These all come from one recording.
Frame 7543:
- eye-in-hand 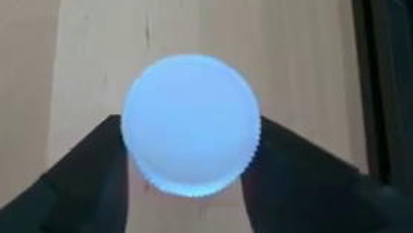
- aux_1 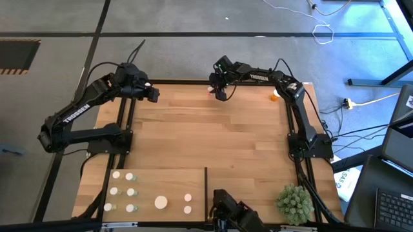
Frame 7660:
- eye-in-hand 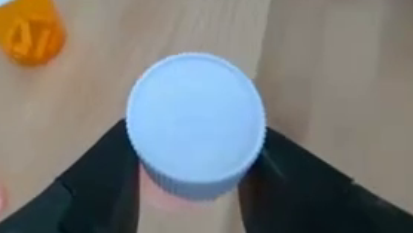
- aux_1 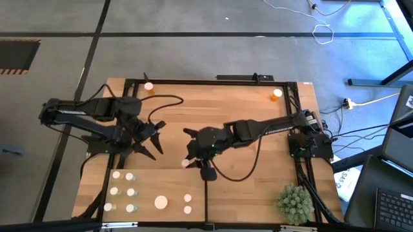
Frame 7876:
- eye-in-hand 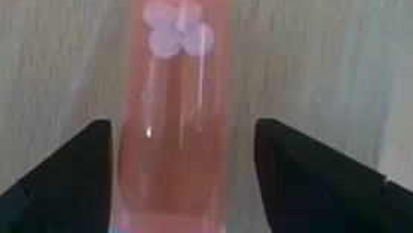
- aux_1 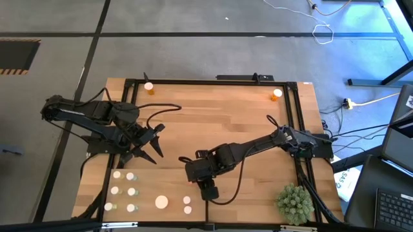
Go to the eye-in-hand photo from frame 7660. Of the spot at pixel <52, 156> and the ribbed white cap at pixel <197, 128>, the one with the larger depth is the spot at pixel <52, 156>.
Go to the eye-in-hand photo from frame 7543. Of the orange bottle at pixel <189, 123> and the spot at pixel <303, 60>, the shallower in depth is the orange bottle at pixel <189, 123>.
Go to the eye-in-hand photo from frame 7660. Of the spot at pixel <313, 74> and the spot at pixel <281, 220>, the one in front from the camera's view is the spot at pixel <281, 220>.
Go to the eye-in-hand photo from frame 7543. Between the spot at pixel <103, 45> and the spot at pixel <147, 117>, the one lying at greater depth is the spot at pixel <103, 45>.
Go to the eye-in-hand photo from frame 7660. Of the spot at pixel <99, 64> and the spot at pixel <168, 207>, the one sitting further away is the spot at pixel <99, 64>.
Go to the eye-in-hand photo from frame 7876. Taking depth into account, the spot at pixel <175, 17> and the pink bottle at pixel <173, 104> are 0.8 inches apart.
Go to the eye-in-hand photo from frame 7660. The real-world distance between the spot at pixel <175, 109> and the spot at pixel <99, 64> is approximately 7.3 inches.
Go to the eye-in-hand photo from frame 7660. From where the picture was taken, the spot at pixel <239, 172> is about 3.3 inches away.
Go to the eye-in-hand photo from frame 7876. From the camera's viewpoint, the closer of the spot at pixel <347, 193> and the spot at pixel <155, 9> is the spot at pixel <347, 193>.
